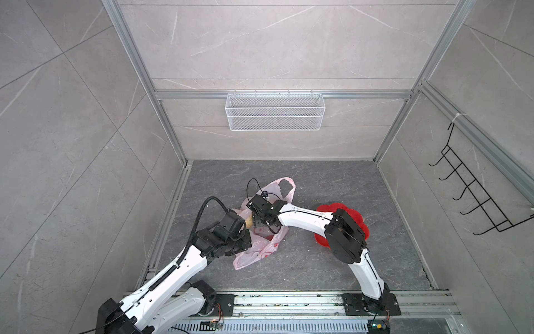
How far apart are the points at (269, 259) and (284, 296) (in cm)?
14.8
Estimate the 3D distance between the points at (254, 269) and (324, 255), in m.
0.304
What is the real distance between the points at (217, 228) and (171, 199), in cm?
65.2
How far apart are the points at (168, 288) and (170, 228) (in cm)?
57.2
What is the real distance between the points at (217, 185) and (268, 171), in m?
0.300
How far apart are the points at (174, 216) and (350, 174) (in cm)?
97.0
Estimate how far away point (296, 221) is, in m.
0.624
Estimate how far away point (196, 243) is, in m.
0.529
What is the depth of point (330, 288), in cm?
79.3
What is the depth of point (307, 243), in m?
0.907
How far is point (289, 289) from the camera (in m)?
0.797
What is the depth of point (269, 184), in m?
0.825
